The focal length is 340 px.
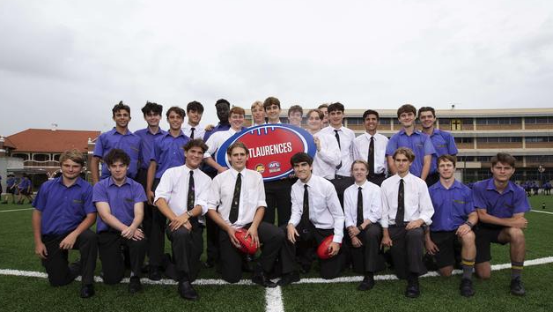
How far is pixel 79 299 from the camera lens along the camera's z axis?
3637mm

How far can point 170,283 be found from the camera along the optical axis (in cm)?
418

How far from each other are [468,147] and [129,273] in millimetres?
58800

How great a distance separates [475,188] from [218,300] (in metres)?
3.47

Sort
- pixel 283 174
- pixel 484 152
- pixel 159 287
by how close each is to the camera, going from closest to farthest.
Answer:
1. pixel 159 287
2. pixel 283 174
3. pixel 484 152

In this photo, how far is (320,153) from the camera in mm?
5213

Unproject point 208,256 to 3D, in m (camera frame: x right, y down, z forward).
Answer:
(-1.02, 1.51, 5.11)

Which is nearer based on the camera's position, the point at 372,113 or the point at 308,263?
the point at 308,263

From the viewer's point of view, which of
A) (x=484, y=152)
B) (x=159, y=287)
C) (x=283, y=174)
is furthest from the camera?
(x=484, y=152)

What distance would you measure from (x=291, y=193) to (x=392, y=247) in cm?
144

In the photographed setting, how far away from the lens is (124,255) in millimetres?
4799

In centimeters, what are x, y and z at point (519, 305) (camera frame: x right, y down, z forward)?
(246, 151, 345)

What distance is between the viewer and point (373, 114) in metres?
5.59

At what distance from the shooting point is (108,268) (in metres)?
4.11

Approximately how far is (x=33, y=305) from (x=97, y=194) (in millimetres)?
1295

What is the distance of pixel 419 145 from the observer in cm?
535

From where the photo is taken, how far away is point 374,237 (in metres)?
4.20

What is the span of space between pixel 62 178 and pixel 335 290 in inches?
143

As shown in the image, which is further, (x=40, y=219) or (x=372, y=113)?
(x=372, y=113)

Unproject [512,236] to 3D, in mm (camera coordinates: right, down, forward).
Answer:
(2855, 977, 4135)

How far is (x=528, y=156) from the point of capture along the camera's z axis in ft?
171

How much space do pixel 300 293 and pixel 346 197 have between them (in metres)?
1.47

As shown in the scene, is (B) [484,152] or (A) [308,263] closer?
(A) [308,263]
